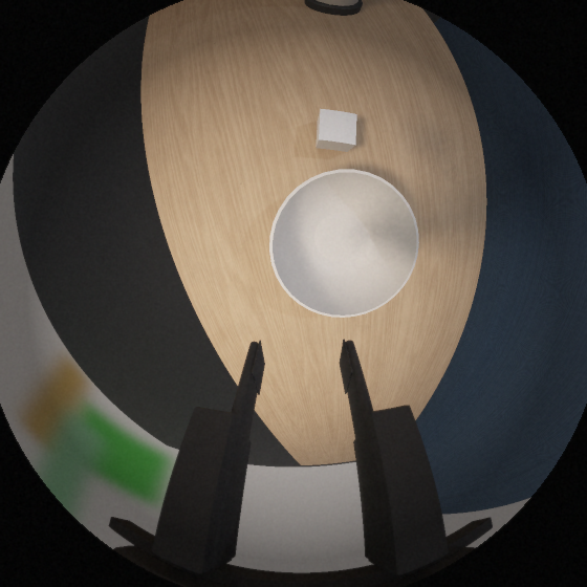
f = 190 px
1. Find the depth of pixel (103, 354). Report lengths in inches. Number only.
57.5
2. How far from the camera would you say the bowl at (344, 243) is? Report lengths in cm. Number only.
24.1
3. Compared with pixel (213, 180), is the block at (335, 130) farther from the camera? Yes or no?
No
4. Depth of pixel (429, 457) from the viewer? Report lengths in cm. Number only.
63.5
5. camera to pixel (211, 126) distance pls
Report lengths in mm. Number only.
170
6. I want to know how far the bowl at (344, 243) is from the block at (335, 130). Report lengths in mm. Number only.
141
